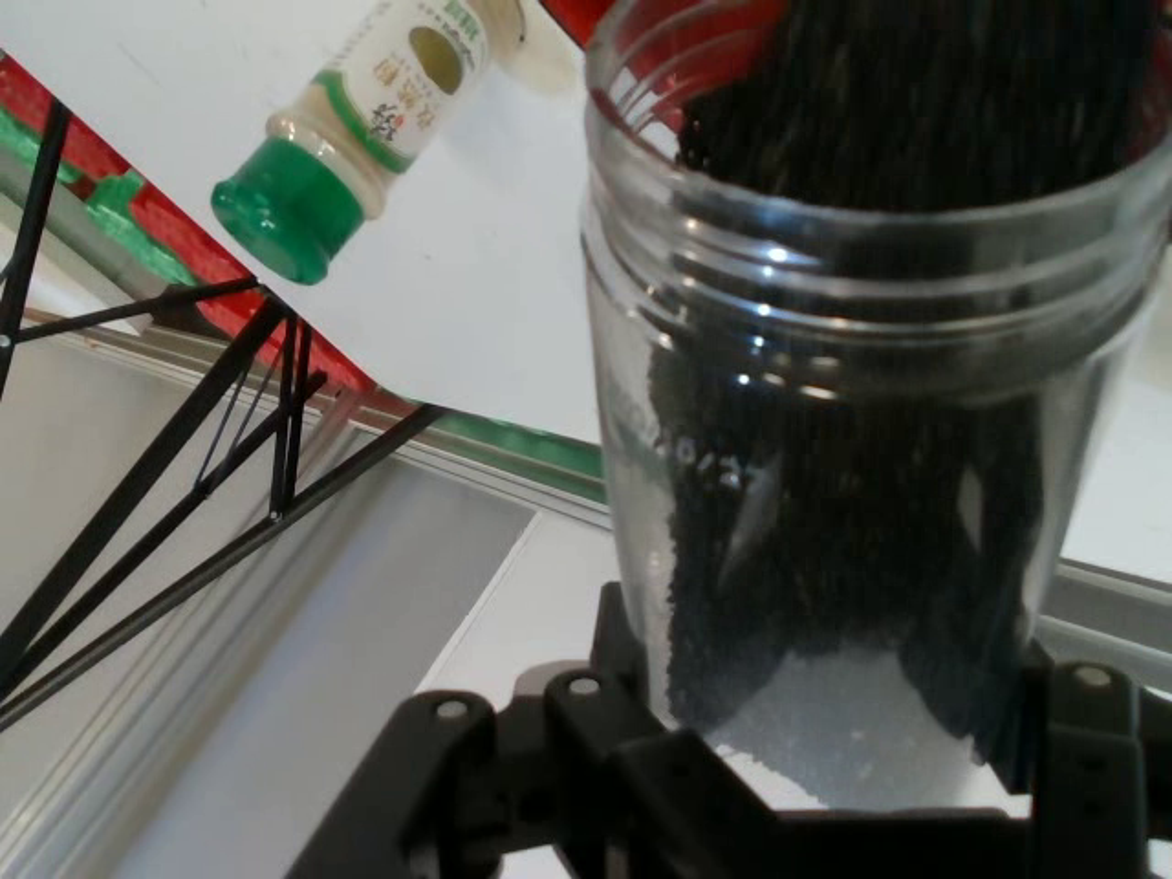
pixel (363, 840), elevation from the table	19 centimetres
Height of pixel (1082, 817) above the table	15 centimetres
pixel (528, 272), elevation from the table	0 centimetres
